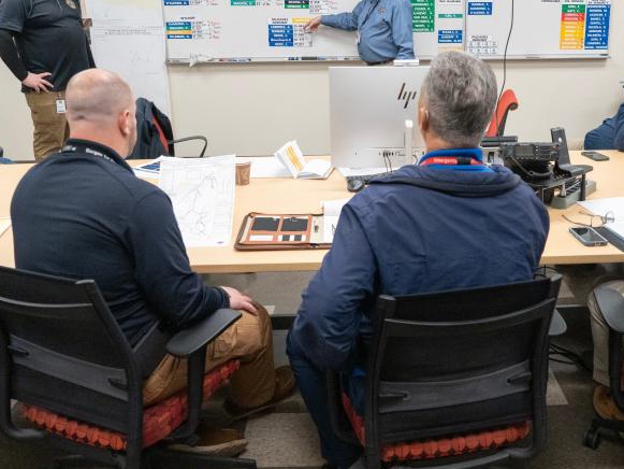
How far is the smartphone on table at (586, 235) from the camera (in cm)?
214.1
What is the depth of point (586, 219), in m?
2.28
